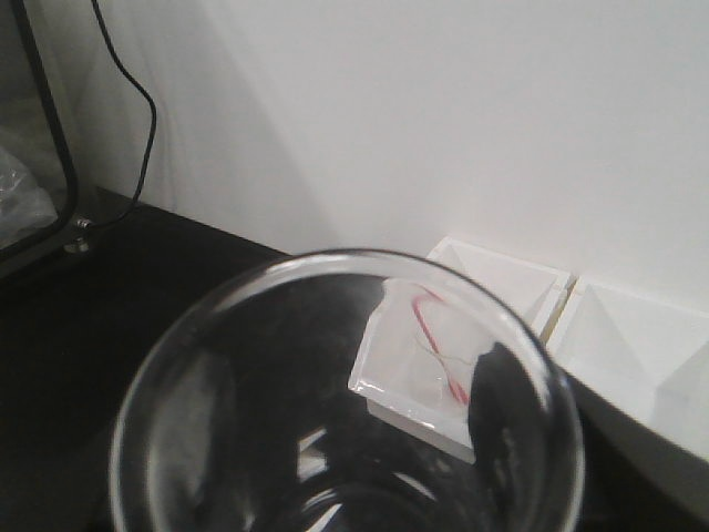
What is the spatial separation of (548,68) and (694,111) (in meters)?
0.132

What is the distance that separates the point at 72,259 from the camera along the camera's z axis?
870 millimetres

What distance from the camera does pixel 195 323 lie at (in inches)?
3.89

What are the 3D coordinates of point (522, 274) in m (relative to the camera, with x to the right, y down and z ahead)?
(0.195, 0.031, 0.640)

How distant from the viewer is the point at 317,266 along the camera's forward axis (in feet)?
0.343

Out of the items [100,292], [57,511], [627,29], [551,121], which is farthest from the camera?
[100,292]

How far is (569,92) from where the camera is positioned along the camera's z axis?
0.534 meters

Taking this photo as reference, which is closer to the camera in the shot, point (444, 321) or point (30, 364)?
point (444, 321)

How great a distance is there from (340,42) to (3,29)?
436mm

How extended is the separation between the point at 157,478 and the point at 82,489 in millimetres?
13

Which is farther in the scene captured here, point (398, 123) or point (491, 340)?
point (398, 123)

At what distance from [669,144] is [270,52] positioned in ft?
1.526

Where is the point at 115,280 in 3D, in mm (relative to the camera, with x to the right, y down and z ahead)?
(-357, 50, 821)

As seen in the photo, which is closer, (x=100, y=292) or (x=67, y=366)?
(x=67, y=366)

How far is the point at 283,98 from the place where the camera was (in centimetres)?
72.4

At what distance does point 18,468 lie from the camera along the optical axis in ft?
1.824

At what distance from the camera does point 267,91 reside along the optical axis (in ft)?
2.402

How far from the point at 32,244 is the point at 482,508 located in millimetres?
863

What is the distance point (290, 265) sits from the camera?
4.14 inches

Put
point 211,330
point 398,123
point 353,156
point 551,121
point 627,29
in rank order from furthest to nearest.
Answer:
point 353,156, point 398,123, point 551,121, point 627,29, point 211,330

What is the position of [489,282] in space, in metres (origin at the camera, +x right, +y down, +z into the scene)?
(0.163, 0.042, 0.663)

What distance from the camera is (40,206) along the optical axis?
0.826m

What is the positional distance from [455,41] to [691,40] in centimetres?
21.1
